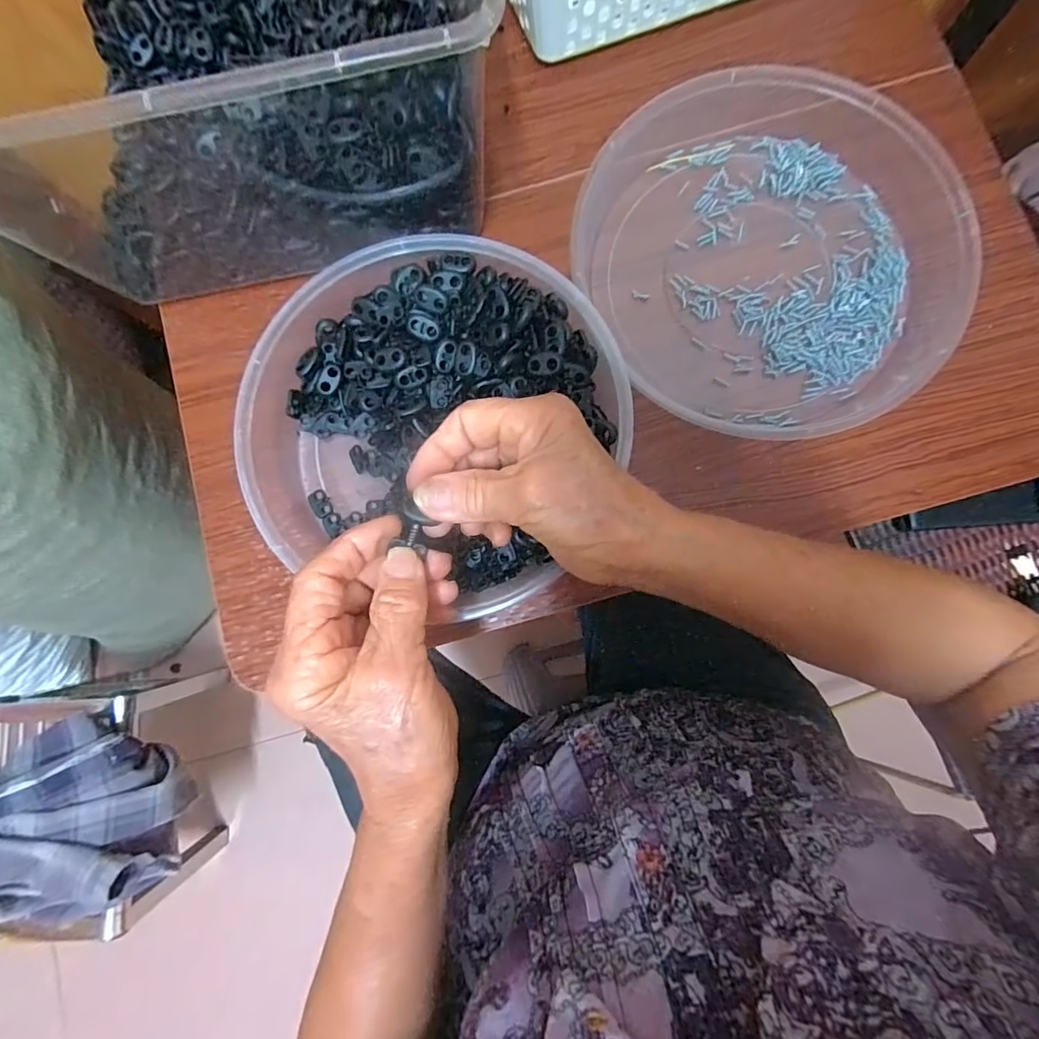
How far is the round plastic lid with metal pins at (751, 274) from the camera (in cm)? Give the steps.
Endpoints: (570, 253), (982, 253)
Physical size ≈ 26.3 cm
Size in the image = 982 − 570 = 412 px
Focal length ≈ 490 px
Distance = focal length × physical size / size in the image = 490 × 26.3 / 412 = 31.3 cm
